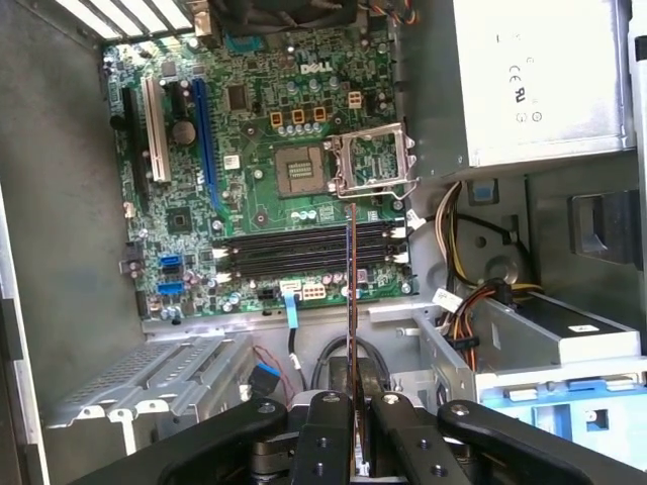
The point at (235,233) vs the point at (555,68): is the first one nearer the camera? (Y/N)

N.

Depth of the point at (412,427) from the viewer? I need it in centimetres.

That's 9.7 cm.

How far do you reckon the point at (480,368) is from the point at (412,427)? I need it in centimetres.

roughly 25.8 cm

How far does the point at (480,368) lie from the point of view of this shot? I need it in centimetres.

32.5 cm.

